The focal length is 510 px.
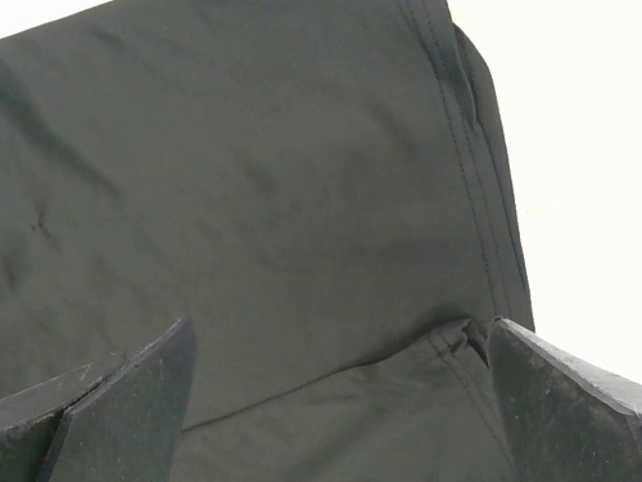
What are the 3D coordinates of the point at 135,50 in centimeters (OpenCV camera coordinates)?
(-8.9, -9.1, 25.3)

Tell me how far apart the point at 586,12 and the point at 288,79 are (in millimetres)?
137

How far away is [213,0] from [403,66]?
94 millimetres

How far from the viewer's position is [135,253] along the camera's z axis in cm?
26.9

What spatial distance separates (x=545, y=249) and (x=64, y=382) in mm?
214

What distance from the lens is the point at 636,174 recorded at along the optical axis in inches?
9.02

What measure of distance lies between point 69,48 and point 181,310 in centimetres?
14.1

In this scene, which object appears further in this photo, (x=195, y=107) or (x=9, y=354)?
(x=9, y=354)

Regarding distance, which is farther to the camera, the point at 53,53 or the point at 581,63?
the point at 53,53

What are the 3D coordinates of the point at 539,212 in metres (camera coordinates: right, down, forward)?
(0.105, -0.014, 0.238)

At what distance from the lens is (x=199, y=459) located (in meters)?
0.28

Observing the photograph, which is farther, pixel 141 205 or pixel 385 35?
pixel 141 205

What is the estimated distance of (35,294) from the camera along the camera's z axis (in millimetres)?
281

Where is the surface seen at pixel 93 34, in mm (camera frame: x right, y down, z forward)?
(-110, -100, 254)

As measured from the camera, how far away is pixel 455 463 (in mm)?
264

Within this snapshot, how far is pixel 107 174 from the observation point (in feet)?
0.87

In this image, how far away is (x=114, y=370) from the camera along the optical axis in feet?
0.34

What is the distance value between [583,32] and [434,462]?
8.82 inches

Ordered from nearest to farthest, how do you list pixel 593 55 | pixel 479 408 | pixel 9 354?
1. pixel 593 55
2. pixel 479 408
3. pixel 9 354

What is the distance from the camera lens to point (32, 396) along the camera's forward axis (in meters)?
0.09

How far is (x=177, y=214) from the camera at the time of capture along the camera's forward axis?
26.3 centimetres

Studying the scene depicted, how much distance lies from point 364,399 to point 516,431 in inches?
5.99

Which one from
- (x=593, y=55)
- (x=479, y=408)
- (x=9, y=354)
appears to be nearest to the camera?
(x=593, y=55)
